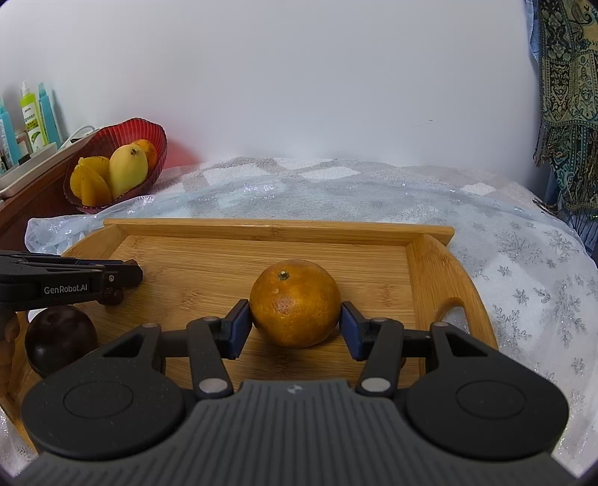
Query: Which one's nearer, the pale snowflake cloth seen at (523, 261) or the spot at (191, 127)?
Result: The pale snowflake cloth seen at (523, 261), I think.
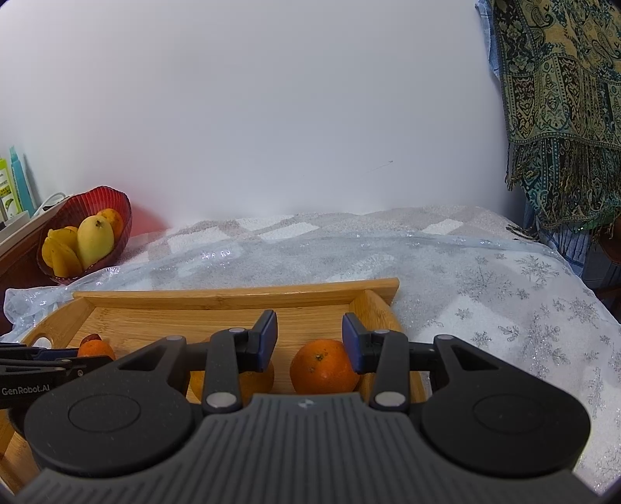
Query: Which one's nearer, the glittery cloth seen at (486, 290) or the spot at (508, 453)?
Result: The spot at (508, 453), I think.
